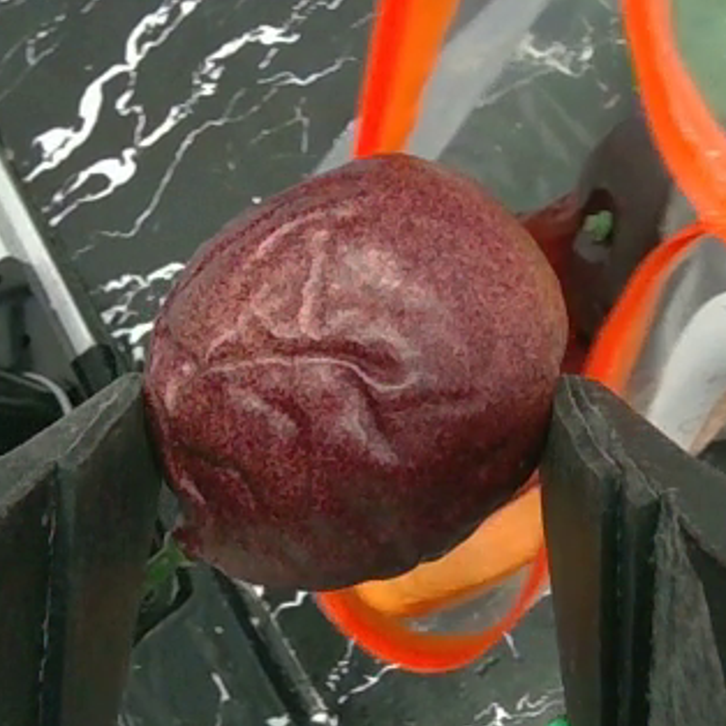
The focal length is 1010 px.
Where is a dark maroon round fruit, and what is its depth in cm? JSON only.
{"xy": [357, 334], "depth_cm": 12.3}
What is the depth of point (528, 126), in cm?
41.2
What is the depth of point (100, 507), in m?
0.108
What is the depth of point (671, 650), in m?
0.079
